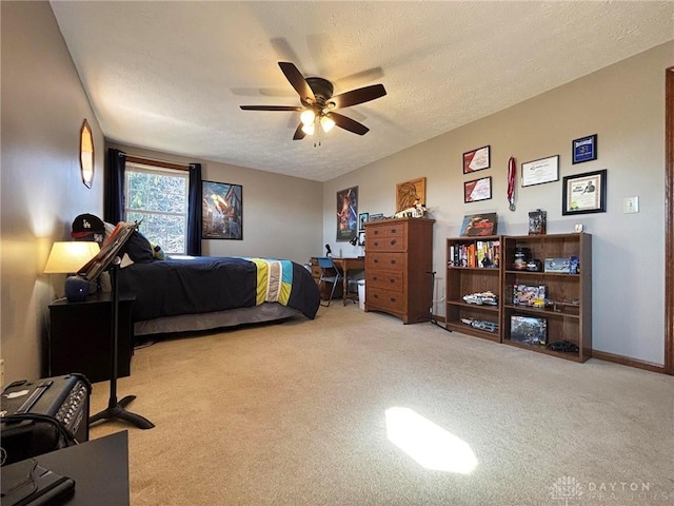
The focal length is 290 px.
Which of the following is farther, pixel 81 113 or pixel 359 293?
pixel 359 293

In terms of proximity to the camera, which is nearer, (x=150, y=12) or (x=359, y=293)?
(x=150, y=12)

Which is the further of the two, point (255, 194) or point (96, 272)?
point (255, 194)

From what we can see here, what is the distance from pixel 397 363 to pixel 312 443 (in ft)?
3.61

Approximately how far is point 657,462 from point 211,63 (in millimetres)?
3566

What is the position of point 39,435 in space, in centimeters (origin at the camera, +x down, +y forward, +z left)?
(45, 70, 73)

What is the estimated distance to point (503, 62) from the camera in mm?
2299

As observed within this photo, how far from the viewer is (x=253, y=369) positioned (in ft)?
6.88

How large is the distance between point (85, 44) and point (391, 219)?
10.5ft

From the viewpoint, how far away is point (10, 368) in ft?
4.30

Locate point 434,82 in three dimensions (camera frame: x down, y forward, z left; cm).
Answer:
(-153, 257, -87)

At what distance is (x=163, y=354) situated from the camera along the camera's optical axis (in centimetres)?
239

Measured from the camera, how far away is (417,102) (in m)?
2.91

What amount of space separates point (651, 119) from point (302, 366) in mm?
3215

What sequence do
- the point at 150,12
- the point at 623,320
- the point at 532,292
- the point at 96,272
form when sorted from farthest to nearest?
the point at 532,292 → the point at 623,320 → the point at 150,12 → the point at 96,272

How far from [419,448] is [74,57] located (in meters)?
3.59

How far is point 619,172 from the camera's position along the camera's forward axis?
7.55ft

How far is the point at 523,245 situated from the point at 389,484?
2638 millimetres

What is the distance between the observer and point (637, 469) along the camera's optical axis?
1.15 metres

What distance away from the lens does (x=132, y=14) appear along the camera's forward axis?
6.15 ft

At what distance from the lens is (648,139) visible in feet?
7.13

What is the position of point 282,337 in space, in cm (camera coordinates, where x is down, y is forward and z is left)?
(84, 285, 54)

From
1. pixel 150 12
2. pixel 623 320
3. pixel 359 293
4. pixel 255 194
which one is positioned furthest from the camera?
pixel 255 194
